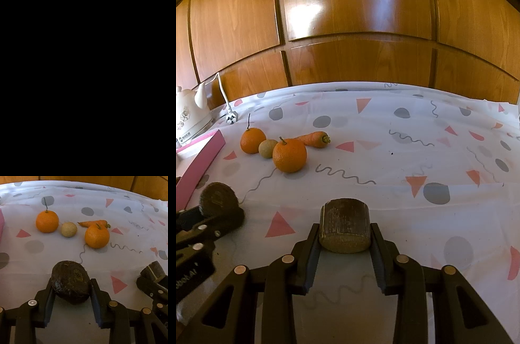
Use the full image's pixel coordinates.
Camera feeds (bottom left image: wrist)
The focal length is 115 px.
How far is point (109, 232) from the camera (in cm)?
21.5
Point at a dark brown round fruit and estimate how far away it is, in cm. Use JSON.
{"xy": [71, 281], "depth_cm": 9.4}
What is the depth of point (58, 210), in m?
0.247
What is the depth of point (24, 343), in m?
0.040
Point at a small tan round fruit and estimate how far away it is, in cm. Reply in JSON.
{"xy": [69, 229], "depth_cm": 18.0}
